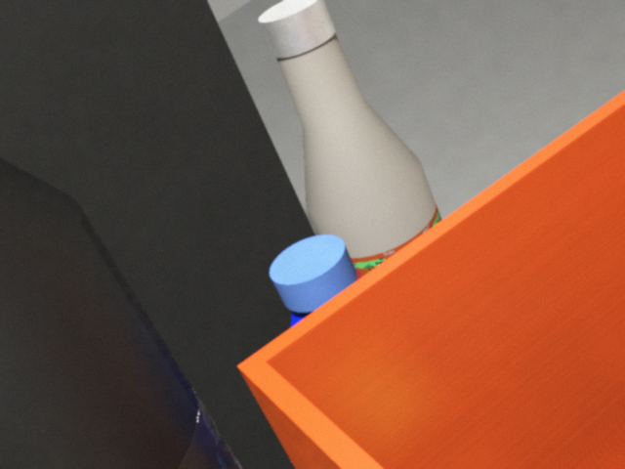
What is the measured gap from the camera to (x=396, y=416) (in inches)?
11.13

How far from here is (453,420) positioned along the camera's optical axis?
297mm

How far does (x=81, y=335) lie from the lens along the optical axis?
0.722 ft

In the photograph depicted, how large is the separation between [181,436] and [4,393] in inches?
2.45

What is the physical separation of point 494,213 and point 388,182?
0.320 feet

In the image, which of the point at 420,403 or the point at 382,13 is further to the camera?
the point at 382,13

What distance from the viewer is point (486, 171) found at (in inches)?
92.87

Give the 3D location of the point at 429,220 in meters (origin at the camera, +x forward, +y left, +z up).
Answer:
(0.390, -0.056, 0.007)

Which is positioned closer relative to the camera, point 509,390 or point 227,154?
point 509,390

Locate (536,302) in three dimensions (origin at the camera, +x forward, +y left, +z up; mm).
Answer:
(302, -84, -25)

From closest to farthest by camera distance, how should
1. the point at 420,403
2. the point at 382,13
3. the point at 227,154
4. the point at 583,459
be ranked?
1. the point at 420,403
2. the point at 583,459
3. the point at 227,154
4. the point at 382,13

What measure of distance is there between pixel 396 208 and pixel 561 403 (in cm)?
11.2

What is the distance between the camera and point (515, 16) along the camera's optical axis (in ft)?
10.906

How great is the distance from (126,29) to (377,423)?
0.388 metres

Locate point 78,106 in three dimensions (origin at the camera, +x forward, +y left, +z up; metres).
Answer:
(0.551, 0.159, 0.087)

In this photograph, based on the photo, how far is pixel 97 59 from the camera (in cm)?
55.6

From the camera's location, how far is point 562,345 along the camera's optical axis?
12.42 inches

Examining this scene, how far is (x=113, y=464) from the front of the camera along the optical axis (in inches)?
9.03

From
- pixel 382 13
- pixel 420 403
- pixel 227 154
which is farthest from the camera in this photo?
pixel 382 13

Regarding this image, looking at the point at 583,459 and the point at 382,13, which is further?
the point at 382,13

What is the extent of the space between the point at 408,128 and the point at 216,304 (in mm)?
2244

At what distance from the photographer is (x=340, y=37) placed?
157.84 inches

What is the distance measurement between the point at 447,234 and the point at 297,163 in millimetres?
2672
